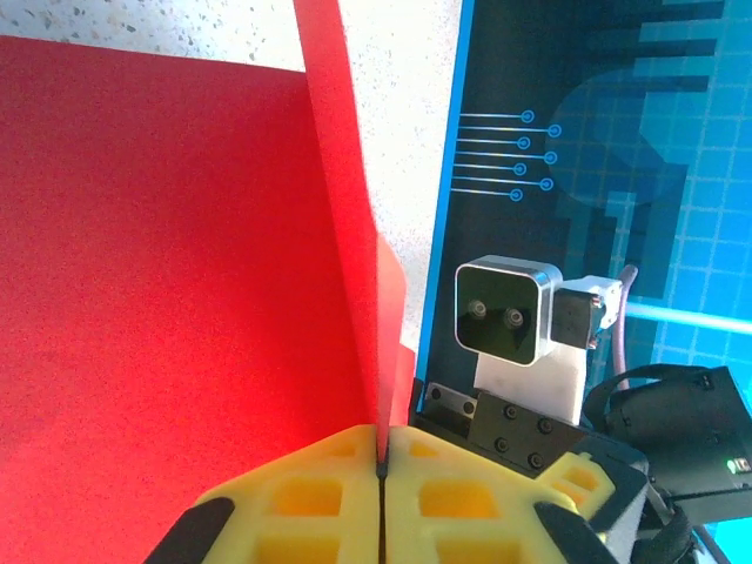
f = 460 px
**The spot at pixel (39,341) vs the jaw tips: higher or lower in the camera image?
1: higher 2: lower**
1

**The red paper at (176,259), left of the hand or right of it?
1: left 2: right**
1

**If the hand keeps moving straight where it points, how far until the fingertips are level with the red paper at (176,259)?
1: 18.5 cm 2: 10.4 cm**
2

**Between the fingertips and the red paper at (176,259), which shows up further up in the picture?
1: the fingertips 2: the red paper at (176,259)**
2

